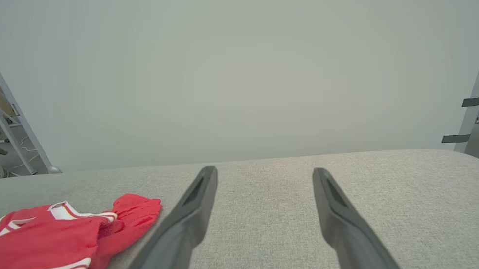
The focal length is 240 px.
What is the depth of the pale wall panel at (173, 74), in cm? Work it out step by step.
True size ≈ 116.1 cm
Edge pixels: (2, 74), (476, 74)
Size in pixels = 476 − 2 = 474 px
Distance from the camera = focal length × true size ÷ size in pixels = 240 × 116.1 ÷ 474 = 58.8 cm
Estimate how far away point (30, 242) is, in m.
0.193
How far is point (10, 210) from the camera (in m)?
0.349
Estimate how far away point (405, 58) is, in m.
0.496
